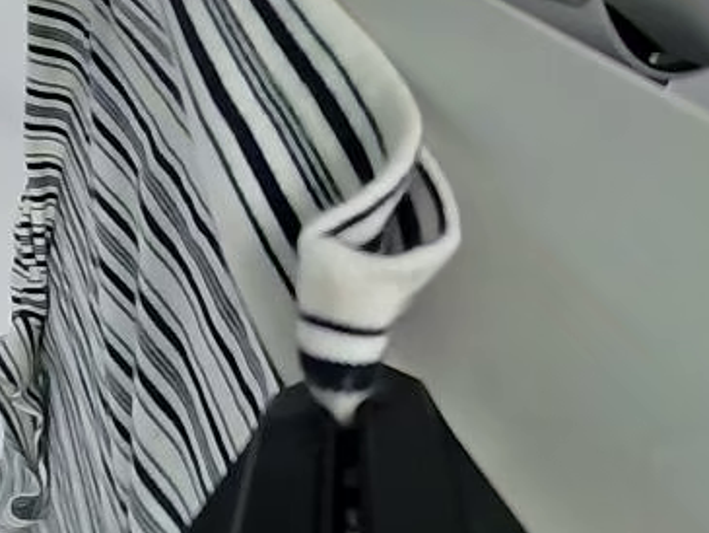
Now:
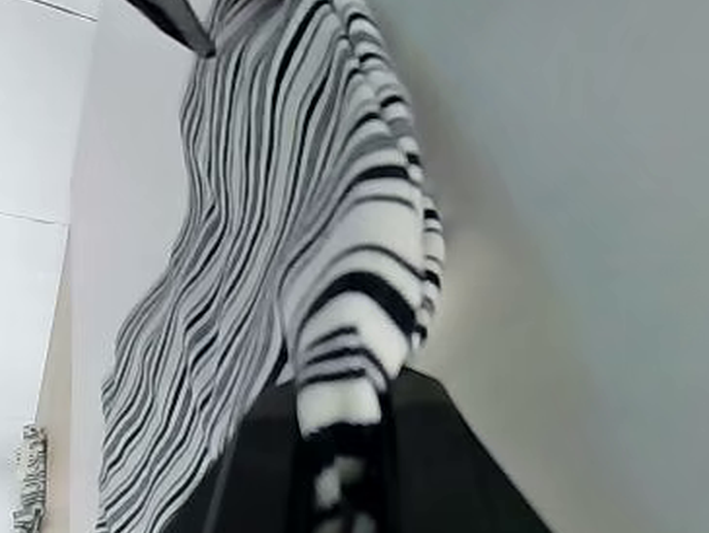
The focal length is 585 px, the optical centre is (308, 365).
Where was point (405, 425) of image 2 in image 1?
on the gripper
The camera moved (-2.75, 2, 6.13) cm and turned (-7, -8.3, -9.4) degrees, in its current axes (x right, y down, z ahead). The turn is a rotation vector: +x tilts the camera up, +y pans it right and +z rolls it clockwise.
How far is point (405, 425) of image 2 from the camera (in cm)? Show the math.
Match in image 1: it moves with the camera, so can't triangulate
Depth by eye ≈ 7.0 cm
